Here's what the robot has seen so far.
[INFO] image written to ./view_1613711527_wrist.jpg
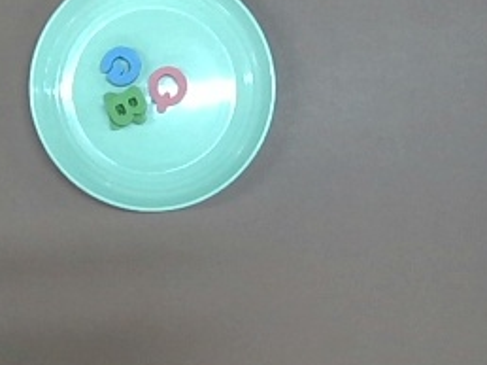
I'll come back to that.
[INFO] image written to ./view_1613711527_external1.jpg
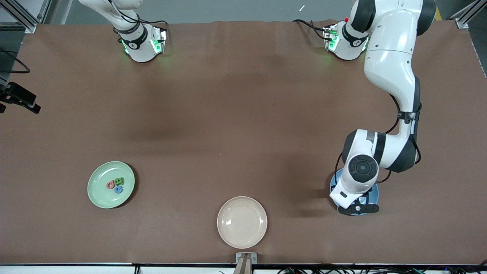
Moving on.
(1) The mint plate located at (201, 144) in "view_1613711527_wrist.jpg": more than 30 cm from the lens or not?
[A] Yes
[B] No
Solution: A
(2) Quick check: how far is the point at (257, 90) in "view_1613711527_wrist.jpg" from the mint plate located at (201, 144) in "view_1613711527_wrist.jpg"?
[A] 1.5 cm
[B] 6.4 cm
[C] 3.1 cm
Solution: B
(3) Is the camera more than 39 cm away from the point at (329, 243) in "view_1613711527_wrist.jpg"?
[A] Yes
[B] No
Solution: A
